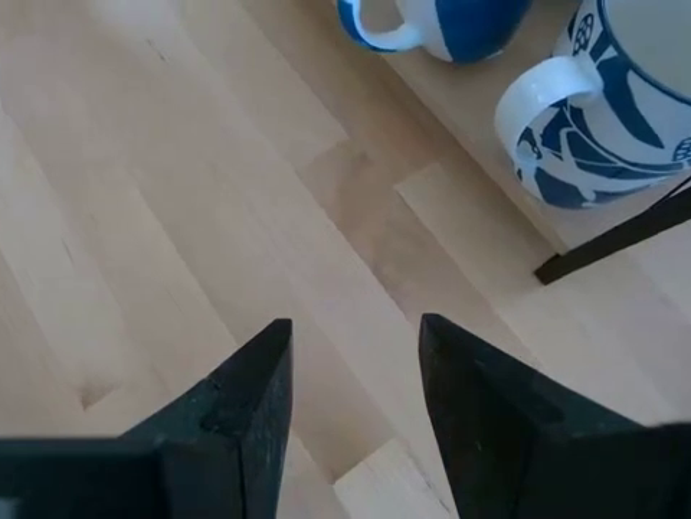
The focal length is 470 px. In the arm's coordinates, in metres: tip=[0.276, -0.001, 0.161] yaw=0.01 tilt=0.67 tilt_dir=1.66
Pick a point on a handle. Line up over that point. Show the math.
Handle: pixel (563, 78)
Spot straight below the gripper: (348, 383)
Gap right in the image ~ 0.080 m
Gap up in the image ~ 0.102 m
Image right, in the arm's axes = (cos(yaw), sin(yaw)) = (cos(0.01), sin(0.01)) = (1.000, 0.010)
Image up, in the arm's axes = (-sin(yaw), cos(yaw)) = (-0.010, 1.000)
Move = gap right * image right + gap up * image up = 0.080 * (1.000, 0.010) + 0.102 * (-0.010, 1.000) = (0.079, 0.103) m
New position = tip + move = (0.276, -0.001) + (0.079, 0.103) = (0.355, 0.102) m
Distance to move = sqrt(0.079**2 + 0.103**2) = 0.130 m
Lined up to begin with (within 0.02 m)? 0.130 >= 0.02, so no
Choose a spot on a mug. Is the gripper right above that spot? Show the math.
Mug: pixel (649, 94)
Spot straight below the gripper: (348, 383)
Gap right in the image ~ 0.105 m
Gap up in the image ~ 0.090 m
Image right, in the arm's axes = (cos(yaw), sin(yaw)) = (cos(0.01), sin(0.01)) = (1.000, 0.010)
Image up, in the arm's axes = (-sin(yaw), cos(yaw)) = (-0.010, 1.000)
Move = gap right * image right + gap up * image up = 0.105 * (1.000, 0.010) + 0.090 * (-0.010, 1.000) = (0.104, 0.091) m
New position = tip + move = (0.276, -0.001) + (0.104, 0.091) = (0.380, 0.090) m
Distance to move = sqrt(0.104**2 + 0.091**2) = 0.138 m
Lined up (within 0.02 m)? 0.138 >= 0.02, so no
